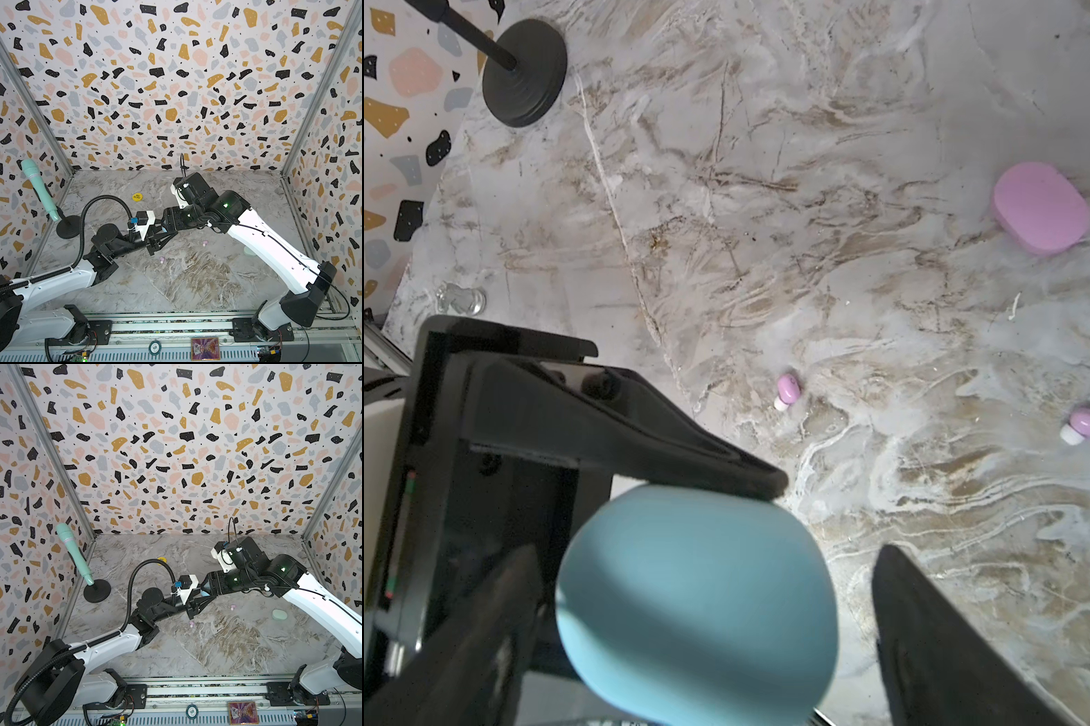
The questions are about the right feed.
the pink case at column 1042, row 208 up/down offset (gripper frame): up 5 mm
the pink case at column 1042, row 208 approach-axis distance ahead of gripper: 232 mm
